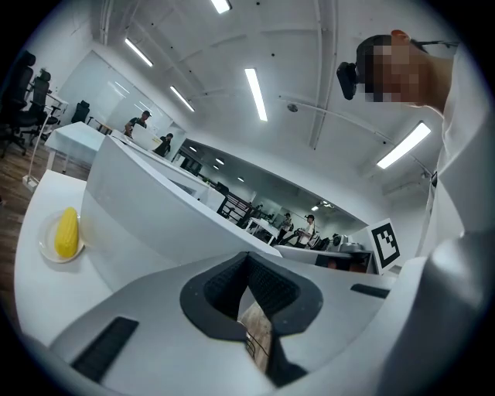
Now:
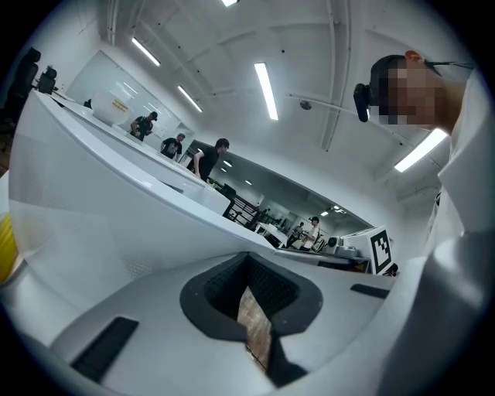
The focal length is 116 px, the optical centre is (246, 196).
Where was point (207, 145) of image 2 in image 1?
[199, 143]
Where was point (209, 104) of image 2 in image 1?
[201, 104]
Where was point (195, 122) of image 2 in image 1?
[187, 121]
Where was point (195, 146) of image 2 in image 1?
[187, 145]
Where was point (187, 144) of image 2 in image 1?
[179, 143]
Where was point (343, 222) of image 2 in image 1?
[333, 216]
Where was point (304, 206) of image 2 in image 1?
[295, 201]
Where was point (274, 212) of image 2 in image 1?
[267, 208]
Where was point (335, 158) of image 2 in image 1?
[322, 156]
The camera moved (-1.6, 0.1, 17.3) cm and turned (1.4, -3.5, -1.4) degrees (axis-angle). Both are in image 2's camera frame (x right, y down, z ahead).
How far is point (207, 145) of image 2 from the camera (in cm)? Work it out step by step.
Match in image 1: (199, 143)
Lens distortion: small
Corrected for the turn = (199, 143) rotated by (-1.4, 3.5, 1.4) degrees = (209, 146)
Parallax in x = 209 - 207 = 2 px, too small to triangulate
Depth: about 448.3 cm
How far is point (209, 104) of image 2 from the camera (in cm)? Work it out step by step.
Match in image 1: (201, 104)
Lens distortion: too large to triangulate
Depth: about 396.8 cm
